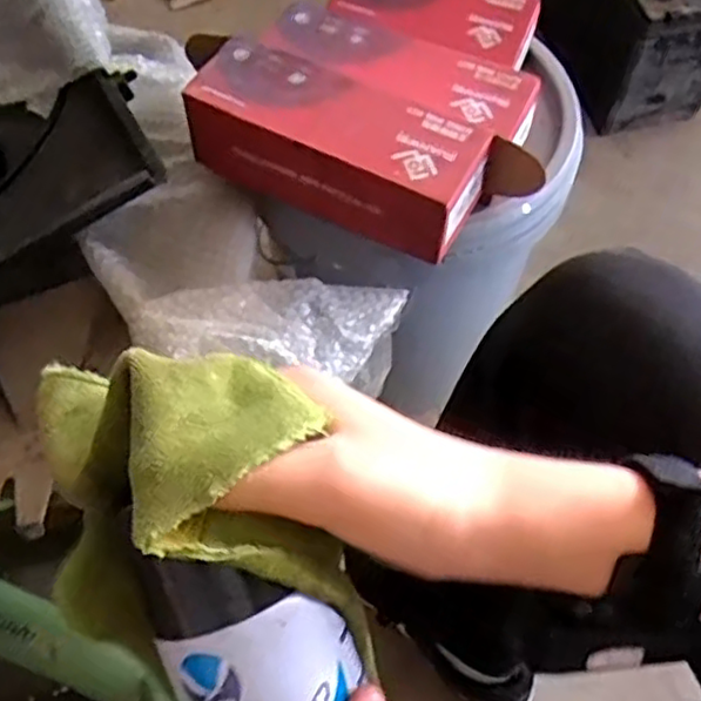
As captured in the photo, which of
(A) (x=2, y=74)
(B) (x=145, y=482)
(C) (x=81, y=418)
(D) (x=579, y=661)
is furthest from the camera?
(A) (x=2, y=74)

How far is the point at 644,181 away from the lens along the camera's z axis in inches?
42.79

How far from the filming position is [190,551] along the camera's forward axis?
0.766 ft

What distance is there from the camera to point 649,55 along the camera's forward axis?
1.003 m

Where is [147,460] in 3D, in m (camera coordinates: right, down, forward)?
(-0.062, 0.034, 0.237)

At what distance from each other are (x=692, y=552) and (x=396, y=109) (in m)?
0.392

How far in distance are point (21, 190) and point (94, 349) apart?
17.2 centimetres

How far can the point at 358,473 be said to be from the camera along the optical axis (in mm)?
252

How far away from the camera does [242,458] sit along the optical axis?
0.789 feet

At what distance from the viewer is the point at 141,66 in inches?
27.46

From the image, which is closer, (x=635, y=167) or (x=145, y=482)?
(x=145, y=482)

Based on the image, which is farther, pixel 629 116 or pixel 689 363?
pixel 629 116

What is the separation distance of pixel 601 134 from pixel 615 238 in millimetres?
180

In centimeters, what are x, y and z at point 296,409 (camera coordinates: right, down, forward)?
(-1.8, 2.0, 25.9)

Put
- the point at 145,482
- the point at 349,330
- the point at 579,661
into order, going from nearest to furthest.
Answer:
1. the point at 145,482
2. the point at 579,661
3. the point at 349,330

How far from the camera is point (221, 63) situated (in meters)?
0.597

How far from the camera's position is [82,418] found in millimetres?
293

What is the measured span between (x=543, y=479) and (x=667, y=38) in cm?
88.7

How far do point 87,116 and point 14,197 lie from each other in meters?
0.094

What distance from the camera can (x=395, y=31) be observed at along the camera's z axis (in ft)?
2.096

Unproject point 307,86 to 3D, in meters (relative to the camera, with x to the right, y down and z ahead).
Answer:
(-0.032, -0.197, 0.577)

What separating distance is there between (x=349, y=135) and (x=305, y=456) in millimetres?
359
